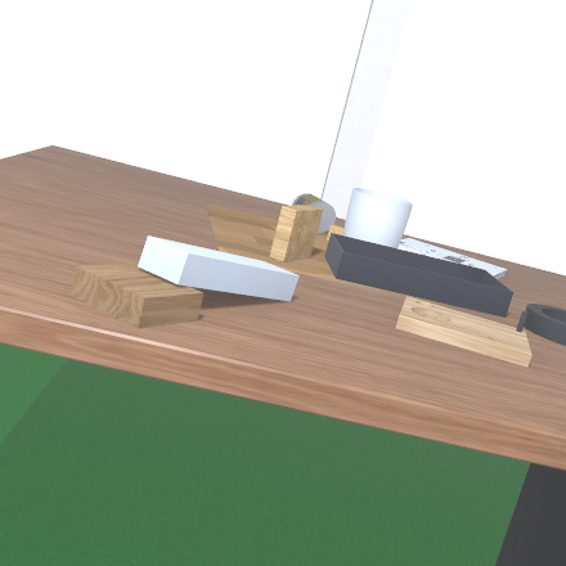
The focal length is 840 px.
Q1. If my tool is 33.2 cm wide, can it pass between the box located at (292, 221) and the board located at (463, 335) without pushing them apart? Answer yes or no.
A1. No

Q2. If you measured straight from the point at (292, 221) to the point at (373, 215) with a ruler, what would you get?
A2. About 16.5 cm

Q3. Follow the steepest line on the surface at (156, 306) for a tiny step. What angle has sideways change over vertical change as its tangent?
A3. About 0°

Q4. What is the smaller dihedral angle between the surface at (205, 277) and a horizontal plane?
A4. About 90°

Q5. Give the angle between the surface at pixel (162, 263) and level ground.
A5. About 81°

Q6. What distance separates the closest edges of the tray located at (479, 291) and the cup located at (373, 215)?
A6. About 0.8 cm

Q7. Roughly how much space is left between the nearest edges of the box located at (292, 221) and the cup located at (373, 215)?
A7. About 7.6 cm

